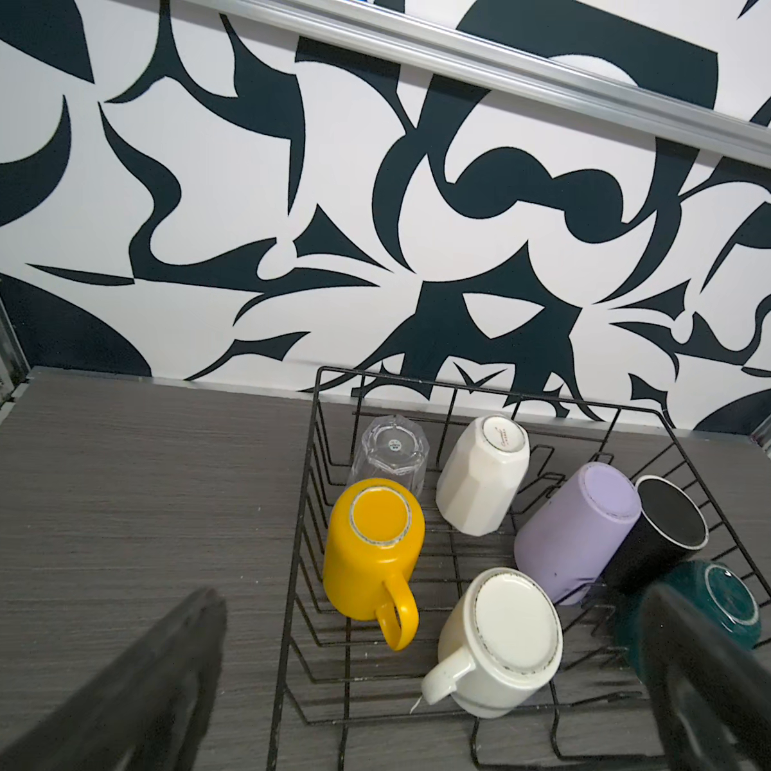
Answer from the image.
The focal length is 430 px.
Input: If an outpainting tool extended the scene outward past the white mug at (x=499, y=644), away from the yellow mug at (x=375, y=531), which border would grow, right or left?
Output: right
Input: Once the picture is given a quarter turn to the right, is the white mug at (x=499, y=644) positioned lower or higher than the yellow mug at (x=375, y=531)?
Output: lower
